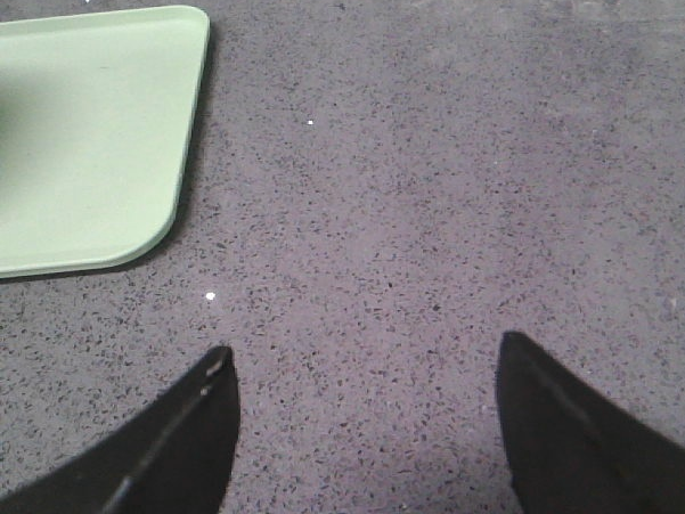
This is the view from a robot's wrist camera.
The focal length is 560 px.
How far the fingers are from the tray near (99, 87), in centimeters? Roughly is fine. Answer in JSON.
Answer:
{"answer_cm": 39}
